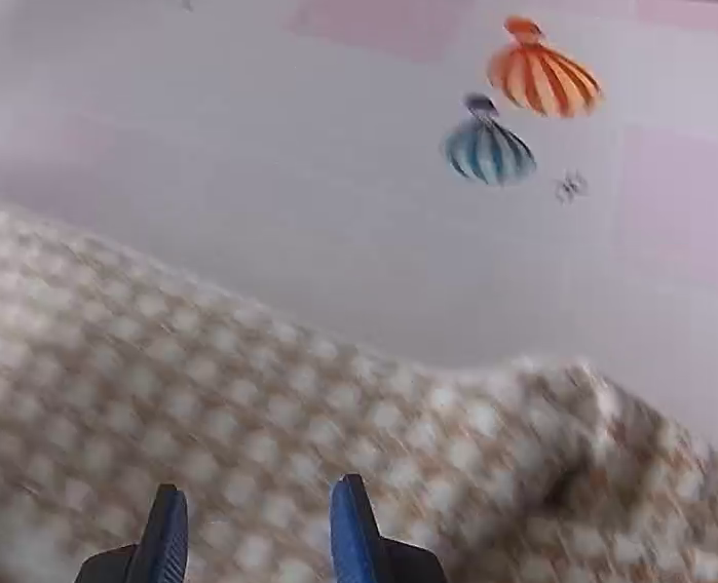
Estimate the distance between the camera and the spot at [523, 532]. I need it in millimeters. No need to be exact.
153
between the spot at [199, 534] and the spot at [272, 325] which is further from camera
spot at [272, 325]
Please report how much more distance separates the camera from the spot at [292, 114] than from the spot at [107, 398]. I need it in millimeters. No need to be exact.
134
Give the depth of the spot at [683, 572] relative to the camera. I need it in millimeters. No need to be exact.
145
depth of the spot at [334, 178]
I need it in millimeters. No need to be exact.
268
